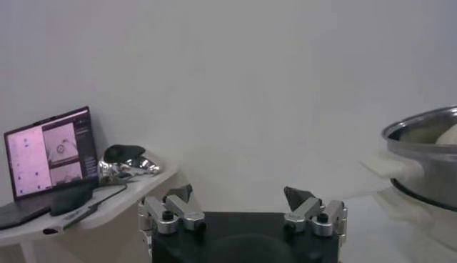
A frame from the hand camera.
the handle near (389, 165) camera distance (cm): 29.7
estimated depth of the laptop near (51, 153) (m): 0.781
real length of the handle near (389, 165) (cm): 7.9
